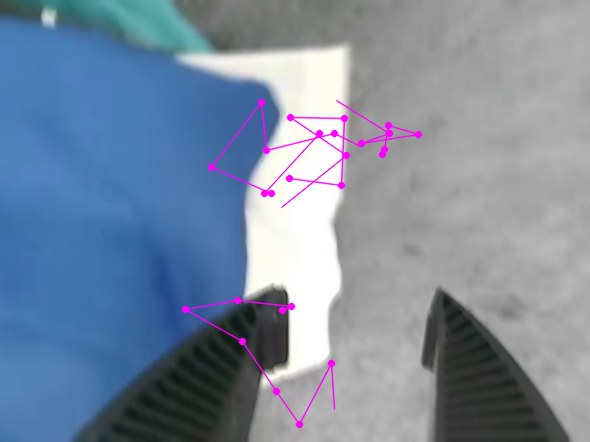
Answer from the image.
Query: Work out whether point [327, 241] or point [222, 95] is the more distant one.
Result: point [327, 241]
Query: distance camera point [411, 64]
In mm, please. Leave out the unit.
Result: 249
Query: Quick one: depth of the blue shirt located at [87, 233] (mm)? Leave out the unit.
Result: 207
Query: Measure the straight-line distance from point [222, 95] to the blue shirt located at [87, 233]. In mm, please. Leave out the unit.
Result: 75
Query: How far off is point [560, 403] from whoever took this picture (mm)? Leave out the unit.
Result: 269
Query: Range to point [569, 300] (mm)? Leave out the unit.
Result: 263
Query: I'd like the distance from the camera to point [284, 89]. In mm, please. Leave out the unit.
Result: 233
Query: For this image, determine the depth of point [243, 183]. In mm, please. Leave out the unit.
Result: 222
